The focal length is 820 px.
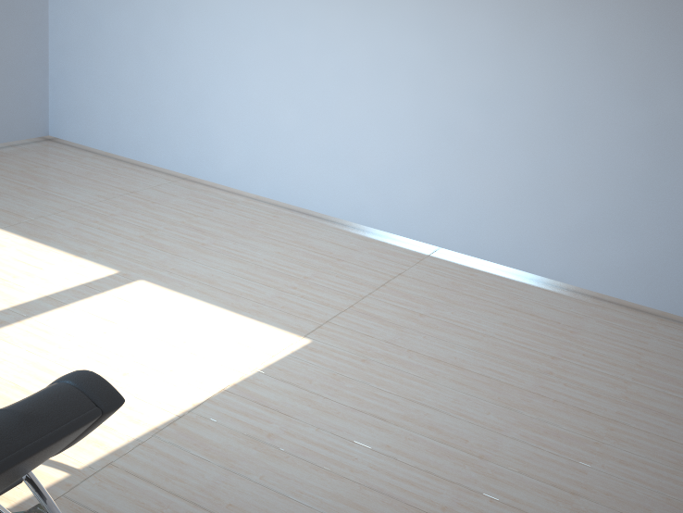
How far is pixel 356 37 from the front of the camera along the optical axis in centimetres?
602

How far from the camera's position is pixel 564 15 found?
527 cm

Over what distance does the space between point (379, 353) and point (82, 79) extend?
4.41 metres

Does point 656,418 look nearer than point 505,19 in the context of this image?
Yes

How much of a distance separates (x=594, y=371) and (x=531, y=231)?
1.43 m

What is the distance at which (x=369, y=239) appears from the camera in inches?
246

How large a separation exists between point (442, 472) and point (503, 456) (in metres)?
0.34

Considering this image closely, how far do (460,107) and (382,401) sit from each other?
8.42ft

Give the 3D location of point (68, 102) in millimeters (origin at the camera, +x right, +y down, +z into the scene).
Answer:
(-2488, -1409, 7572)

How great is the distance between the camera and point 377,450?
3.62 metres

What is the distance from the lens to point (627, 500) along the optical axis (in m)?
3.47

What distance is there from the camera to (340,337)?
4.61 metres

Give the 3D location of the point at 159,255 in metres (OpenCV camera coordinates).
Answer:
(-1.20, -0.01, 5.45)

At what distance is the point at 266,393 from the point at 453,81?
2.84 metres

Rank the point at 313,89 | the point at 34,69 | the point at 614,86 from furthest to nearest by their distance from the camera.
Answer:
the point at 34,69 → the point at 313,89 → the point at 614,86

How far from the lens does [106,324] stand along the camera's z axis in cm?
444

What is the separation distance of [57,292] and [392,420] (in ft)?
7.02

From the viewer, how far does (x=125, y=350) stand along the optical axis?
4.20 meters

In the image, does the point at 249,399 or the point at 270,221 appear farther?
the point at 270,221

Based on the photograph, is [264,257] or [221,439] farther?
[264,257]

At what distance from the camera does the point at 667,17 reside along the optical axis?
4.97 metres

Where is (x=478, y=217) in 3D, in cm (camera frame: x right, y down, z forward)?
(99, -29, 592)

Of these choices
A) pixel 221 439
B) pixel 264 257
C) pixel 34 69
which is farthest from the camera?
pixel 34 69
